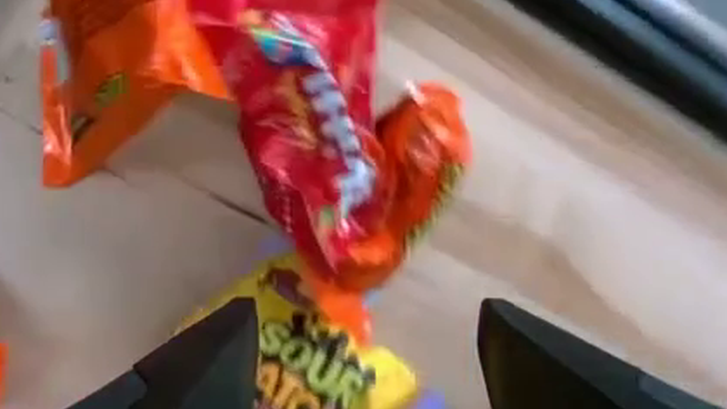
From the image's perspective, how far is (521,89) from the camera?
206 mm

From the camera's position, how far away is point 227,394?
8.0 cm

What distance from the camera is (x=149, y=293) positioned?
0.515ft

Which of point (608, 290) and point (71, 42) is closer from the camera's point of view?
point (71, 42)

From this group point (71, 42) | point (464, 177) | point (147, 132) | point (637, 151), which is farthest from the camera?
point (637, 151)

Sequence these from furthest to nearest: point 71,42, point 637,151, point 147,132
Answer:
point 637,151
point 147,132
point 71,42

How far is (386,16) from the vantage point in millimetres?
193

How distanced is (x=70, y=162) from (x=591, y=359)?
0.451 ft

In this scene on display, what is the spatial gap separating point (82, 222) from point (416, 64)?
0.118 metres

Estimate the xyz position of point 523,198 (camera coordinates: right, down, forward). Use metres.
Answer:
(0.055, -0.002, 0.200)

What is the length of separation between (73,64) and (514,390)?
0.131 meters

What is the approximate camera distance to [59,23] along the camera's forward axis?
0.472 ft

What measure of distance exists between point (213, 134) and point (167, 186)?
0.021 m

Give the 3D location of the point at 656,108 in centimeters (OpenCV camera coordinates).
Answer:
(11.2, -3.6, 22.4)

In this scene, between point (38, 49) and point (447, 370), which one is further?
point (447, 370)

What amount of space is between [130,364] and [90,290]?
0.024 meters

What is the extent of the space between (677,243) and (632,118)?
50mm

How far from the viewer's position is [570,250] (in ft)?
0.668

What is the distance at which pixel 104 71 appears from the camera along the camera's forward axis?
138 mm

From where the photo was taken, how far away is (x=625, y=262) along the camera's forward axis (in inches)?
8.27

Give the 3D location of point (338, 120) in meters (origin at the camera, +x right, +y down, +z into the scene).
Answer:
(-0.007, -0.022, 0.151)

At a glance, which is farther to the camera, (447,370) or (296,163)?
(447,370)

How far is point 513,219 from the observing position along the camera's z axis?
198 millimetres
